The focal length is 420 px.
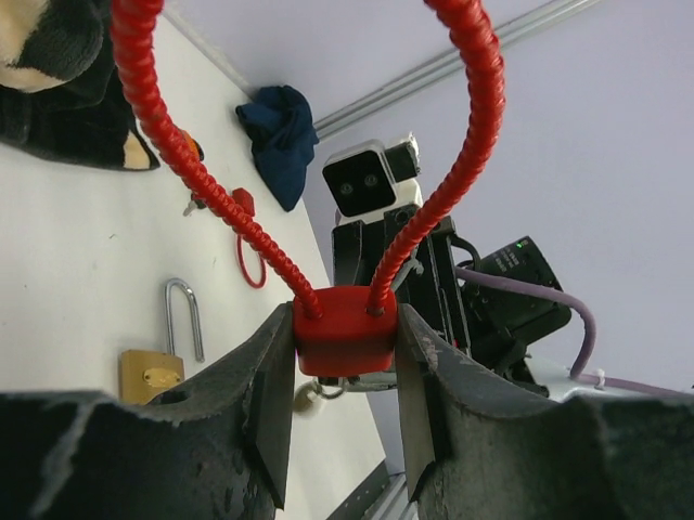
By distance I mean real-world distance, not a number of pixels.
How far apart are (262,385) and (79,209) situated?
12.63 inches

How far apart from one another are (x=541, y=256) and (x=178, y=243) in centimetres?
33.9

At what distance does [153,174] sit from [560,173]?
0.69 meters

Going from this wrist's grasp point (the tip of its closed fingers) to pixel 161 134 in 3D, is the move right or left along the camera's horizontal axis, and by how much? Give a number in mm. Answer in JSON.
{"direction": "left", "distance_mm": 33}

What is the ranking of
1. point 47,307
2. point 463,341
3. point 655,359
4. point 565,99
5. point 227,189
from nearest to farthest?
point 463,341 → point 47,307 → point 227,189 → point 655,359 → point 565,99

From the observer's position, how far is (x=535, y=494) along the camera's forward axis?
4.4cm

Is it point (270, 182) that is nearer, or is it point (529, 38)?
point (270, 182)

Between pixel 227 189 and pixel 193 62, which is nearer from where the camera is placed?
pixel 227 189

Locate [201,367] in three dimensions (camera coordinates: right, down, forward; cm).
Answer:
(-14.1, 10.0, 38.8)

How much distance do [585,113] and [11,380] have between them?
897mm

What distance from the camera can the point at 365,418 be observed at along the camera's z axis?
2.380 ft

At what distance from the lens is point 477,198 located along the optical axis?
2.701 ft

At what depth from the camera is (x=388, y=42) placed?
0.80 m

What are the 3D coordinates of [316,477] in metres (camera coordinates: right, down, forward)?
(-0.045, 0.260, 0.501)

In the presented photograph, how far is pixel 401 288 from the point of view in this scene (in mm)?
226

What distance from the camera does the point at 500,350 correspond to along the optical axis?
0.31 metres

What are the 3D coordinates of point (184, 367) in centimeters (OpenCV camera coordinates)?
(-14.8, 9.5, 36.8)

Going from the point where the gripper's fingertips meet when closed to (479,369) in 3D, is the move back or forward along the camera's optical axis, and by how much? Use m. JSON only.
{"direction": "back", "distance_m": 0.060}

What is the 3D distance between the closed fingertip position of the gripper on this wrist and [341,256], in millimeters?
104

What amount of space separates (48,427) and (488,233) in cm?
82.6

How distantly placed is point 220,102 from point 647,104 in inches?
29.23

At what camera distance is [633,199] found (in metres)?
0.73

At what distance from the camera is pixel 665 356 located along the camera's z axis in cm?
68.3

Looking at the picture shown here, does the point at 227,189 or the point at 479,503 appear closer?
the point at 479,503

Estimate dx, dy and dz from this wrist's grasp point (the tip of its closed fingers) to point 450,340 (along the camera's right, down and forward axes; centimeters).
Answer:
(5.4, 2.5, 7.8)

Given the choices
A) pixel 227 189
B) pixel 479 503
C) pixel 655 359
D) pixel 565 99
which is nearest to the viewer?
pixel 479 503

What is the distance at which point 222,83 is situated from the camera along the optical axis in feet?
2.32
